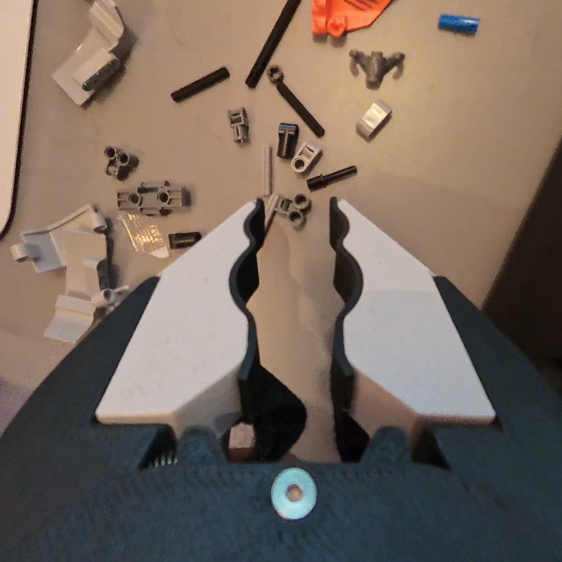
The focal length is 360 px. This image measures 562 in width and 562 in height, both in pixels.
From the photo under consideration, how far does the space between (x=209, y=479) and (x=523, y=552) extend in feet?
0.13

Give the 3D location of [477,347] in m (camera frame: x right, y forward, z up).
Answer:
(0.041, 0.075, -0.013)

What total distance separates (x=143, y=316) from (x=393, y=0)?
0.16 metres

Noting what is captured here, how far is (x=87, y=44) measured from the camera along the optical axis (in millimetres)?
182

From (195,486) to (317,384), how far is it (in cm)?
13.3

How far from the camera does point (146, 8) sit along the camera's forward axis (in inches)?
6.81

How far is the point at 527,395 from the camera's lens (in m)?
0.07

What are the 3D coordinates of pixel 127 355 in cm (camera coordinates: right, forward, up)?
(-3.1, 7.7, -1.4)

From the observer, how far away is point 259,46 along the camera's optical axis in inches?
6.39

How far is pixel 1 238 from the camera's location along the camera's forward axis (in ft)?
0.71

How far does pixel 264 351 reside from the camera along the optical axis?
18.6 centimetres

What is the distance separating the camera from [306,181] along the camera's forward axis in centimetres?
16.7

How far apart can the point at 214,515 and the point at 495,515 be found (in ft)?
0.12

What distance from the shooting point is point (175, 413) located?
0.218ft

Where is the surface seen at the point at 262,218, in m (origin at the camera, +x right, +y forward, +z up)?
(-0.006, 0.129, 0.023)

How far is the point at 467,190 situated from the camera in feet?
0.49
